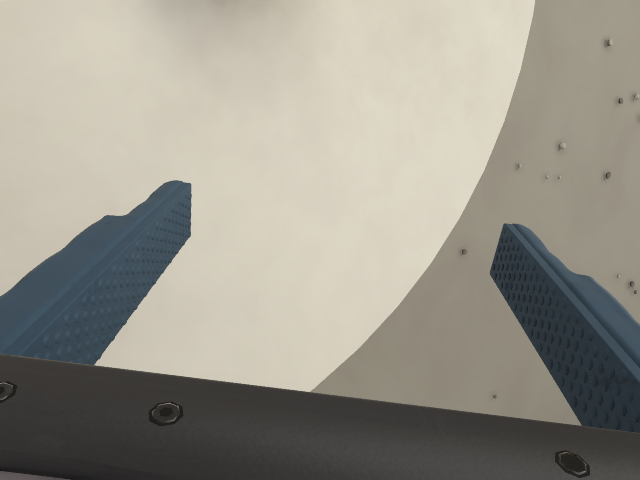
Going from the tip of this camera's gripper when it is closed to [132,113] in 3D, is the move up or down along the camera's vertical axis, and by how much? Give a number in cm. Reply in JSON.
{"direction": "up", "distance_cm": 9.7}

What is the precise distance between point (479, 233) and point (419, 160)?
744 millimetres

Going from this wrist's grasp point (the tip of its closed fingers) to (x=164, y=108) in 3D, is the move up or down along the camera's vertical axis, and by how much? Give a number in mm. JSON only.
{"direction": "up", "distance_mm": 104}

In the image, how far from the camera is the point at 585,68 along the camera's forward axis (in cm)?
132.3

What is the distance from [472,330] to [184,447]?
4.198 ft

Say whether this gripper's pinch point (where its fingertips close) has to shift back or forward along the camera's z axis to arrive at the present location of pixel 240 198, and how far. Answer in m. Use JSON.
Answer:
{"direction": "forward", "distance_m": 0.240}

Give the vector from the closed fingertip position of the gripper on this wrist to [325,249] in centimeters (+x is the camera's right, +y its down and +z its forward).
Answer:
(-0.5, 1.4, 29.1)

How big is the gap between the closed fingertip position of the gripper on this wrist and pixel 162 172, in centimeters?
25.4

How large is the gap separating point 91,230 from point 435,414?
0.12 meters

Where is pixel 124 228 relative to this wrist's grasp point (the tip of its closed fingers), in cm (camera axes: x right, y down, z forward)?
(-7.0, 0.1, -5.7)

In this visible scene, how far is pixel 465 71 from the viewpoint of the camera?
0.55 meters

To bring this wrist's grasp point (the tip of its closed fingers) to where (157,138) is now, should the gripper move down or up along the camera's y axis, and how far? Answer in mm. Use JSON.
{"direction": "up", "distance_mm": 79}

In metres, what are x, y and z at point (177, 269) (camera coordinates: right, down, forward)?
(-0.124, 0.026, 0.430)

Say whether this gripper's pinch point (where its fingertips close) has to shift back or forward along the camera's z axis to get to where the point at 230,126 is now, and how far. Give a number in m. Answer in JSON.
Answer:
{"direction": "forward", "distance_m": 0.226}

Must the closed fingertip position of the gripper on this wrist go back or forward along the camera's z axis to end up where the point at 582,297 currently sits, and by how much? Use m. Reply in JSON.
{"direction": "back", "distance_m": 0.063}

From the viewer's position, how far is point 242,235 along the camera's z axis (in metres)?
0.45

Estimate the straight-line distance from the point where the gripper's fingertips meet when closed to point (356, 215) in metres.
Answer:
0.30

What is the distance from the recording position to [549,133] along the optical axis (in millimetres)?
1292

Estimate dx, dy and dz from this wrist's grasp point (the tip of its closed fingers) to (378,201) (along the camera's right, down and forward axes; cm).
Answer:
(5.2, -3.6, 31.3)

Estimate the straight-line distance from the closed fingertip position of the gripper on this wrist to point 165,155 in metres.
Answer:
0.26
